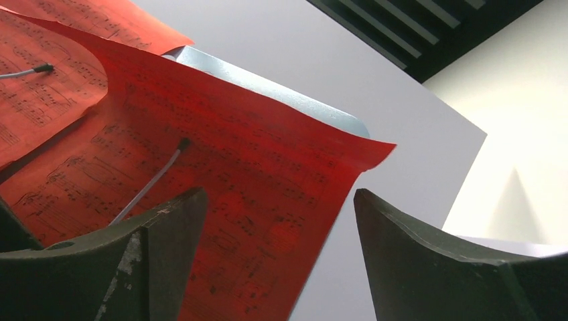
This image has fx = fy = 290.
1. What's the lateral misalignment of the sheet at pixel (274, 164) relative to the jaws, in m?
About 0.005 metres to the left.
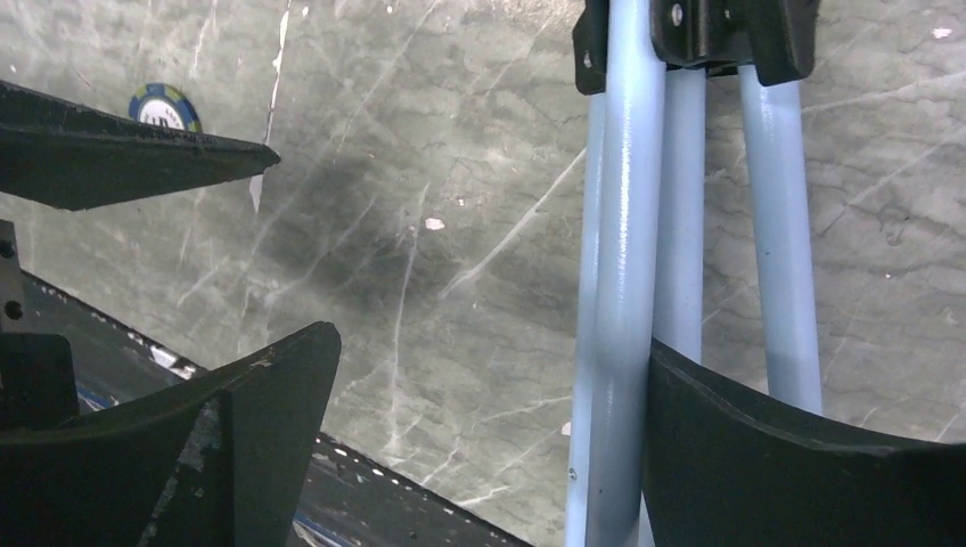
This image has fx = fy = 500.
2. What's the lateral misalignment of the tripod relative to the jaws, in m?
About 0.043 metres to the right.
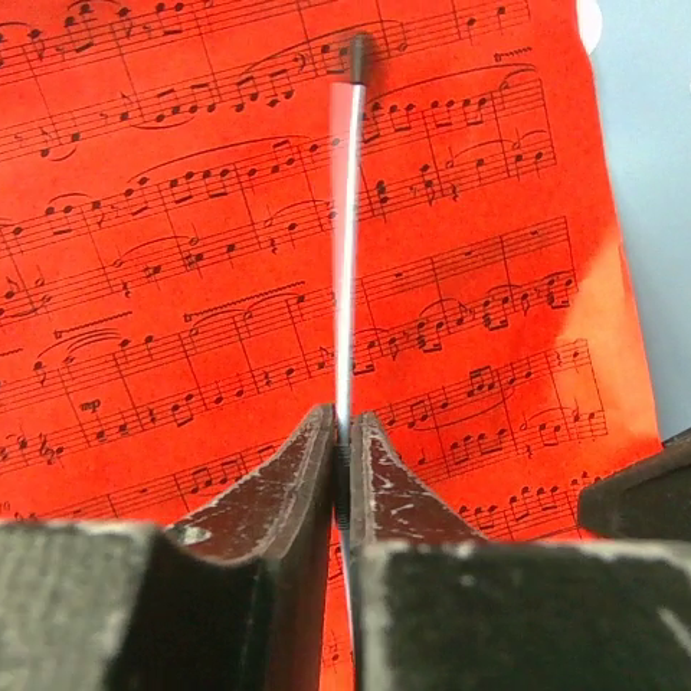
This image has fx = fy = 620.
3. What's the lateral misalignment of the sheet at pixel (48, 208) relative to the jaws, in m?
About 0.076 metres to the left.
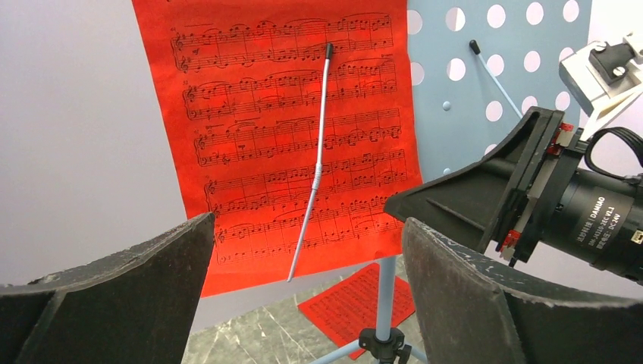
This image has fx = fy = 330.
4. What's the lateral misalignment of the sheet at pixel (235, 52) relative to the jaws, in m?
About 0.060 metres to the left.
